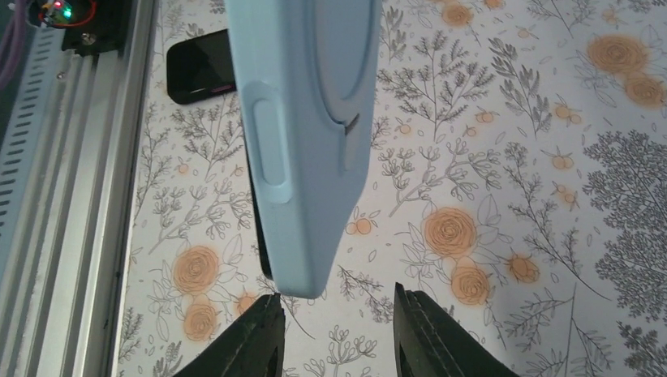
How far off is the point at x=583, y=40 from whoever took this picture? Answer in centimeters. 31 centimeters
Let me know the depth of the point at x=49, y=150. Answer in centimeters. 35 centimeters
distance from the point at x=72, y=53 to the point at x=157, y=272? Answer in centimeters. 29 centimeters
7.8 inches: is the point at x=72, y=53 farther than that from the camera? Yes
